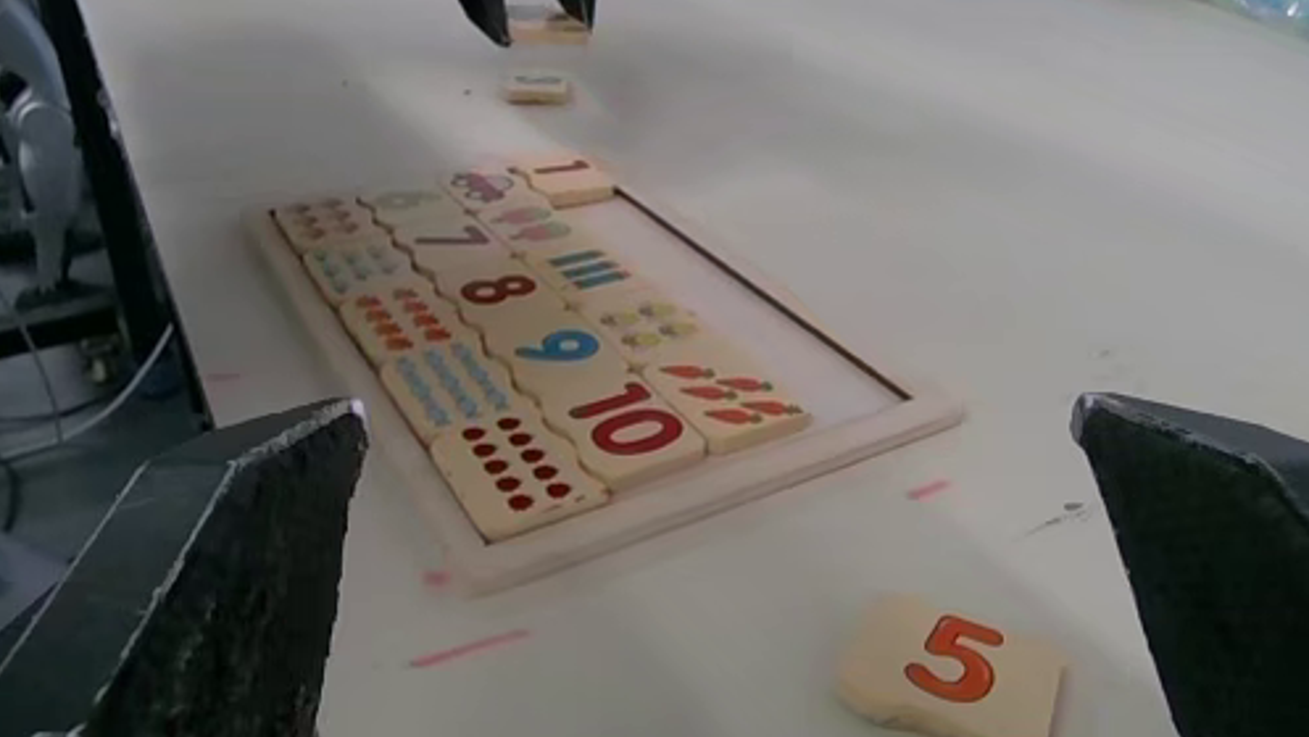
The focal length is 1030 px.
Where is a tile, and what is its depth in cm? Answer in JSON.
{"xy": [960, 680], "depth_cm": 18.0}
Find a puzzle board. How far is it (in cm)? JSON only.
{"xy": [849, 411], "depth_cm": 25.5}
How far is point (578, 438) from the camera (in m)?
0.235
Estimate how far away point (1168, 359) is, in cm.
27.9
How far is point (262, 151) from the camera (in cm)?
39.8
